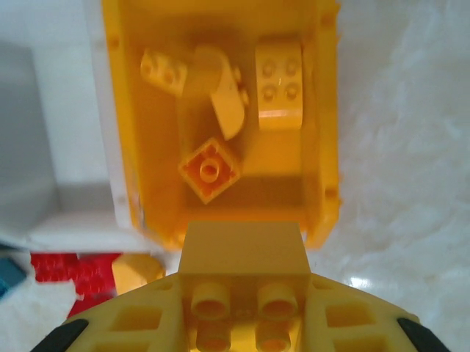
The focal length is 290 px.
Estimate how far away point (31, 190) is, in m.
0.24
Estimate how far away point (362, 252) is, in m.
0.24
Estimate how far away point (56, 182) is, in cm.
26.1
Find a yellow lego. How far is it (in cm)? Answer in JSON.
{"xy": [277, 58], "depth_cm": 19.9}
